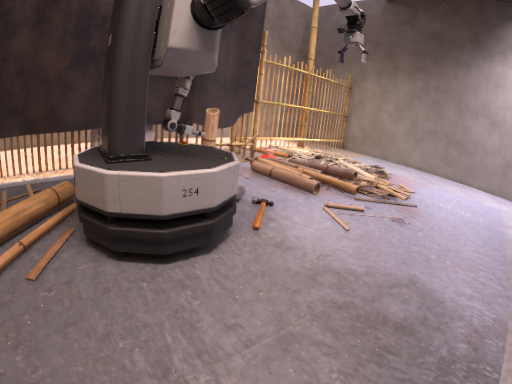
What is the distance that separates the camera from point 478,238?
1018mm

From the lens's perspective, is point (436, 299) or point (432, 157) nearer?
point (436, 299)

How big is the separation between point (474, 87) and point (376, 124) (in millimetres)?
1450

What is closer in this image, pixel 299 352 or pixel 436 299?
pixel 299 352

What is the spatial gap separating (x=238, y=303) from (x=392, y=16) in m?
3.91

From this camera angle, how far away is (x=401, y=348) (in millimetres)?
441

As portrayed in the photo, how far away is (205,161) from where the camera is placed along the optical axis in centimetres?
76.2

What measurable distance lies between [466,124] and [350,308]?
3.02 m

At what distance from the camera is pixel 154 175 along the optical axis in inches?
23.08

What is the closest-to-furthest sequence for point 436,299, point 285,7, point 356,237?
point 436,299, point 356,237, point 285,7

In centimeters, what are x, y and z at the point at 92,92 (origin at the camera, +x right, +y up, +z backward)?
(-90.8, 55.2, -121.6)

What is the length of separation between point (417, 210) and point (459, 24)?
8.874ft

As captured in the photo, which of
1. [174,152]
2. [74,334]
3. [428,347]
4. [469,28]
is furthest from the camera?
[469,28]

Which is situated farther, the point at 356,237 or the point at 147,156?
the point at 356,237

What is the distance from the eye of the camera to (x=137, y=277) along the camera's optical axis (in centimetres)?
60.3

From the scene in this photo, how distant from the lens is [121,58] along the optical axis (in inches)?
22.63

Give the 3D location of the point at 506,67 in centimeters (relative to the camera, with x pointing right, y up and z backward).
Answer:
(278.8, 138.6, -178.9)

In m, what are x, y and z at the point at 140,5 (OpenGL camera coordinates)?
(-0.309, 0.499, -0.545)

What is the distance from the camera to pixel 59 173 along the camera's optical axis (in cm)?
132.2

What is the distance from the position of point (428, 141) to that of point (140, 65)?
3251 millimetres

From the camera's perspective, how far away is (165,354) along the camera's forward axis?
402mm

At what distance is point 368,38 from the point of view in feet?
10.20

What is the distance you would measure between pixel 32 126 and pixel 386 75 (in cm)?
375.4
